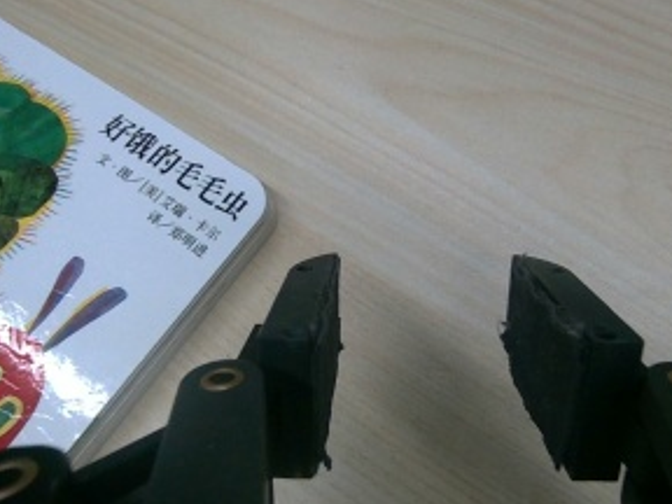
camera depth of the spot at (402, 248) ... 13.7 centimeters
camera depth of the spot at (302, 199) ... 14.7 centimeters
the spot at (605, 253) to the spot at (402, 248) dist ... 5.3 centimeters
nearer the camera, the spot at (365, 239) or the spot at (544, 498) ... the spot at (544, 498)
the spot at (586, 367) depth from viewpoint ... 6.5 centimeters
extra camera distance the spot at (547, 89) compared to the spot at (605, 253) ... 2.2 centimeters
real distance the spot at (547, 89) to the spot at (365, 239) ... 7.3 centimeters
